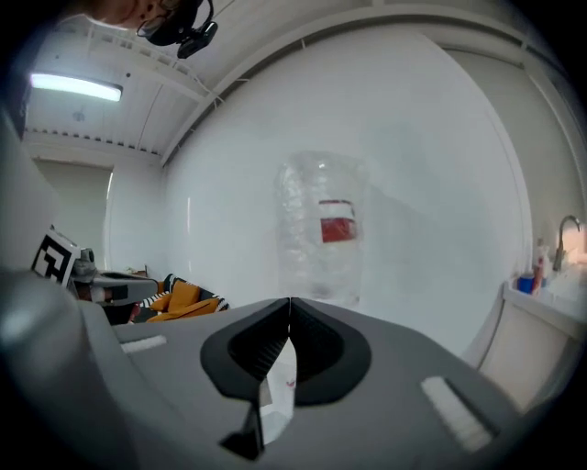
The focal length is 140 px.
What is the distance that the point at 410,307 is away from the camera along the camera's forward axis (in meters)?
0.429

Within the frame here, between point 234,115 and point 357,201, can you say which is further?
point 234,115

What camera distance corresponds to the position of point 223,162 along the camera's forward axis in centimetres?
106.3

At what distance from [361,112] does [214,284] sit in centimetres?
157.3

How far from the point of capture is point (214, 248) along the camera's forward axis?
3.521ft

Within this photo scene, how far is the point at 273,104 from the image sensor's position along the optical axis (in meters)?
0.812

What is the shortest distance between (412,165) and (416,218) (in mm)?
226

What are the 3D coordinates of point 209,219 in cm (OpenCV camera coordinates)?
(-72.4, -9.9, 112.4)

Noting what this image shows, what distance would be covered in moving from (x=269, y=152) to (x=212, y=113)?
4.661 ft

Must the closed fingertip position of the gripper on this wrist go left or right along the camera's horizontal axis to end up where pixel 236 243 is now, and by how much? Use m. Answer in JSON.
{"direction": "left", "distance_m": 0.381}

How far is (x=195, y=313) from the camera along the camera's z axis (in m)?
0.729

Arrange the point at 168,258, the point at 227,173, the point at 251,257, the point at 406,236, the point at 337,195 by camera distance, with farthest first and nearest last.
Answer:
the point at 168,258 → the point at 227,173 → the point at 251,257 → the point at 406,236 → the point at 337,195

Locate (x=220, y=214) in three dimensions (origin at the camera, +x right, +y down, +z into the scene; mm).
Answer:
(-568, -134, 1039)

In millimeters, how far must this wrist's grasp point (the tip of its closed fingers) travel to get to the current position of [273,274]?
697

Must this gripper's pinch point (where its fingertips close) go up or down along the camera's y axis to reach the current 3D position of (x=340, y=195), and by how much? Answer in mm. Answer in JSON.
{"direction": "up", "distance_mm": 147}

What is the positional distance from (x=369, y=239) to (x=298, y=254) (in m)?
0.357

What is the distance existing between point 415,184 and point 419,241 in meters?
0.235

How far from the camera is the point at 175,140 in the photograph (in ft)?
5.335

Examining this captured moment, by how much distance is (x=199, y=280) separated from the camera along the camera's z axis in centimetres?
121.6

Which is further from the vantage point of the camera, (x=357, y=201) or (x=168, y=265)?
(x=168, y=265)

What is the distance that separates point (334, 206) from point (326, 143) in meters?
0.489

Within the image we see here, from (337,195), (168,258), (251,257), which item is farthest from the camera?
(168,258)

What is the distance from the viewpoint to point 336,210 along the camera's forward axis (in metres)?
0.335

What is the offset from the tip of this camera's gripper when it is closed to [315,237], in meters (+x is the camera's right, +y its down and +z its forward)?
(0.064, -0.038, 0.226)

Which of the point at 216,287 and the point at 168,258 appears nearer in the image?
the point at 216,287

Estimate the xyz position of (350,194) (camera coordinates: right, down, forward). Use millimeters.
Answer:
(162, -101, 358)

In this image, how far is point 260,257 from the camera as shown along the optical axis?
821mm
